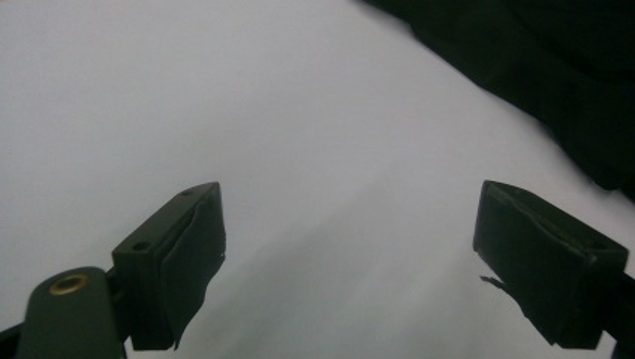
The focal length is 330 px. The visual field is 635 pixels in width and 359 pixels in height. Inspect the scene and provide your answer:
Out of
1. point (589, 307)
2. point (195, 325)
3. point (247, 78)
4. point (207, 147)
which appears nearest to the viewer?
point (589, 307)

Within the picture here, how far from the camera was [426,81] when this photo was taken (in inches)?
7.89

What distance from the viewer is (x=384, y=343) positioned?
12.0 centimetres

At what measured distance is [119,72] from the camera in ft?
0.592

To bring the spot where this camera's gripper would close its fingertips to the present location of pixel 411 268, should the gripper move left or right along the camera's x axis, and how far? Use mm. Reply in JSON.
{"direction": "right", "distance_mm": 30}

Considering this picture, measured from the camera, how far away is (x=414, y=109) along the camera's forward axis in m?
0.186

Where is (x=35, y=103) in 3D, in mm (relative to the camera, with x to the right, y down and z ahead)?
(-144, -39, 164)

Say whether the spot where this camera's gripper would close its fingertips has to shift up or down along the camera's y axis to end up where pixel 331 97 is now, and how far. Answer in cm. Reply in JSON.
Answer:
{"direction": "up", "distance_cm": 5.4}

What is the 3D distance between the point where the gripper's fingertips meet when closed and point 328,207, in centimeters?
3.5

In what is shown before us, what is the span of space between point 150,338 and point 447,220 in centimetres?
12.7

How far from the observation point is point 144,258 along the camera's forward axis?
6.1 cm

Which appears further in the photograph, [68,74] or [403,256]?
[68,74]

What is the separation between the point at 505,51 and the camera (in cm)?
20.4

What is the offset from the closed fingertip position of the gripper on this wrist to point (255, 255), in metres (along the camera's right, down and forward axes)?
(-0.035, 0.024, 0.020)

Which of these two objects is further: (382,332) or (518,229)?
(382,332)

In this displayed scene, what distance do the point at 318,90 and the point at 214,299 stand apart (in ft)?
0.404

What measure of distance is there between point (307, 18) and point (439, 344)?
0.685 ft

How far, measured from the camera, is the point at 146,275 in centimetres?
6.2

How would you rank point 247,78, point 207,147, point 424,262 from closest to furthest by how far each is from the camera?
point 424,262 → point 207,147 → point 247,78

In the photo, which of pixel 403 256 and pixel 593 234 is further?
pixel 403 256

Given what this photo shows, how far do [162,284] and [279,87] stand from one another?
0.469 ft

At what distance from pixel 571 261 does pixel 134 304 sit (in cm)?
8.7

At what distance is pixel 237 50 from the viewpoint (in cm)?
20.0

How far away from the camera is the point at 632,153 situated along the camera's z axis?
0.560ft

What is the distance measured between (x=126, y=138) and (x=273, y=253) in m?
0.094

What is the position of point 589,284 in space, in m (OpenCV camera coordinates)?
(0.053, 0.020, 0.063)

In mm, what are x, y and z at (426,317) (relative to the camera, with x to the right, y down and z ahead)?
(42, 54, 127)
